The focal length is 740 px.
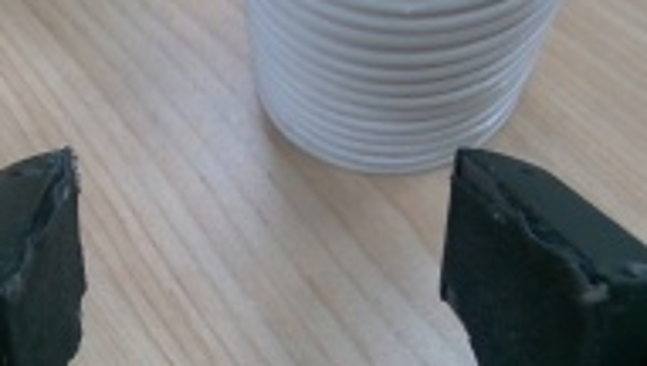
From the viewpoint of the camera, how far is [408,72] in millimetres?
153

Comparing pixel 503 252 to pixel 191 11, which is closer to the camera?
pixel 503 252

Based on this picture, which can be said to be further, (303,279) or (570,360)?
(303,279)

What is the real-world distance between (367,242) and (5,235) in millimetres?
121

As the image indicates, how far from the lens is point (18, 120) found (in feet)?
0.659

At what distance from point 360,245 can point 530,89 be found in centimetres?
6.3

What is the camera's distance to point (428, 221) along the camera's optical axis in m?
0.187

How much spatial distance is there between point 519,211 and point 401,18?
2.35 inches

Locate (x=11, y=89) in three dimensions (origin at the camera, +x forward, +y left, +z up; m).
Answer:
(0.206, 0.092, 0.027)

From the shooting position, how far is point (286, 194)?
190 mm

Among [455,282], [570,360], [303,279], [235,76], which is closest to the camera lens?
[570,360]

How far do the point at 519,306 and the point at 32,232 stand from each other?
0.180 ft

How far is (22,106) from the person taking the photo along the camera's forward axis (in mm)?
203

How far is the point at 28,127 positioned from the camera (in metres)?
0.200

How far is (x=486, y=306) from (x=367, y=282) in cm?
8.6

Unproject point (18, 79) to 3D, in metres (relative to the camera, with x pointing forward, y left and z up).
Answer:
(0.207, 0.091, 0.031)

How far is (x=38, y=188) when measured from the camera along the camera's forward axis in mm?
84

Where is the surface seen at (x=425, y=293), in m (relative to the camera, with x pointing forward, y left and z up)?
(0.179, -0.023, -0.026)

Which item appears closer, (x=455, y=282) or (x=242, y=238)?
(x=455, y=282)

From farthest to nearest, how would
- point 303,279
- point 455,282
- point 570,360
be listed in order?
point 303,279
point 455,282
point 570,360

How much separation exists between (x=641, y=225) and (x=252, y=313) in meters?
0.094

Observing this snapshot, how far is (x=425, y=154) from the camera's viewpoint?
0.604 ft

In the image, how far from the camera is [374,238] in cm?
18.5
